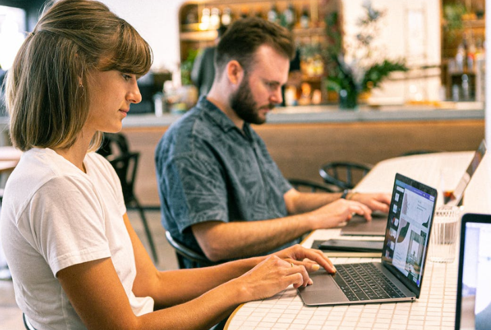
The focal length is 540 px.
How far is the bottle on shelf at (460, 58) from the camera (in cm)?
739.5
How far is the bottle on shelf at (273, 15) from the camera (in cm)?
773.0
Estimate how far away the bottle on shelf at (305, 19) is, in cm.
775.0
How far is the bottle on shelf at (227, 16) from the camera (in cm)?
799.2
